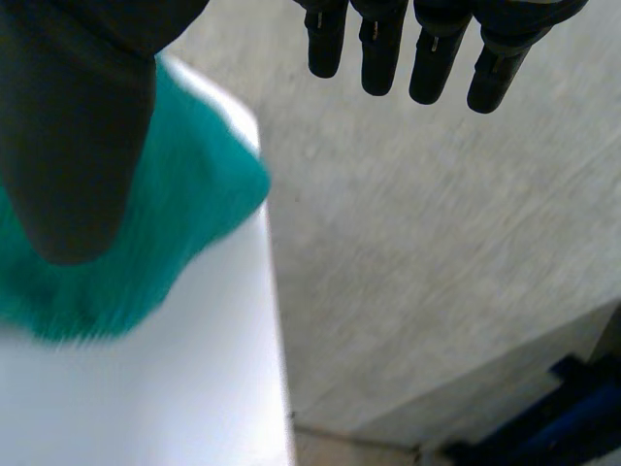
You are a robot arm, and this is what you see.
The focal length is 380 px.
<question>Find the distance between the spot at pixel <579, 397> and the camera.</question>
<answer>43.1 inches</answer>
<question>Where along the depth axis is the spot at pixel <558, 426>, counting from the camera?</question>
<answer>43.5 inches</answer>
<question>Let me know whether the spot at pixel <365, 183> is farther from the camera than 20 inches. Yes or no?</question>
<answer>Yes</answer>
